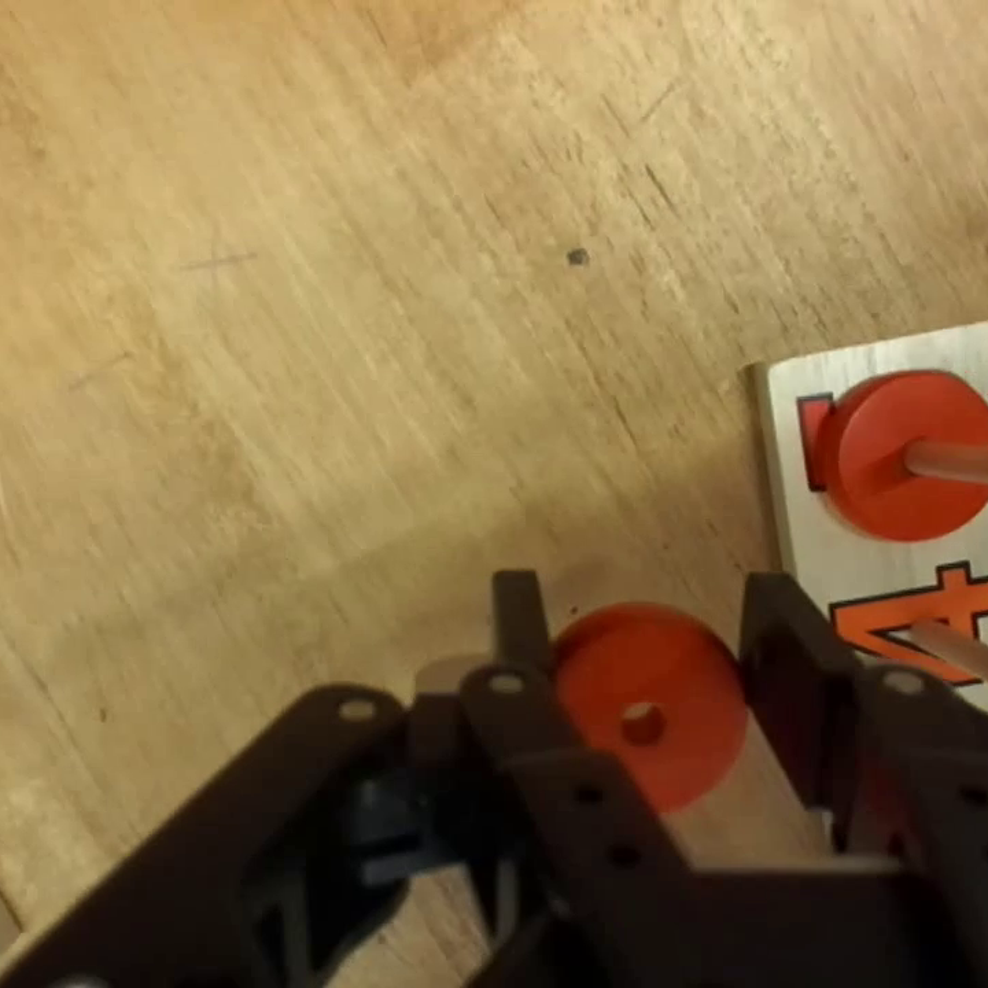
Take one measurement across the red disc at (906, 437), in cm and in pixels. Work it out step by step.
Actual span ≈ 3.8 cm
Endpoints: (893, 375), (929, 539)
Span in pixels = sqrt((929 - 893)^2 + (539 - 375)^2) = 168 px
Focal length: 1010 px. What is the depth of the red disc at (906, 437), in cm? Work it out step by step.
Distance from the camera = focal length * actual span / span in pixels = 1010 * 3.8 / 168 = 22.8 cm
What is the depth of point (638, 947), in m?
0.075
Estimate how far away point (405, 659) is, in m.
0.243
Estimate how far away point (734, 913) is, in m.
0.085
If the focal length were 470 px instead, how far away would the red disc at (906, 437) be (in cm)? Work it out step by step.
Distance from the camera = focal length * actual span / span in pixels = 470 * 3.8 / 168 = 10.6 cm
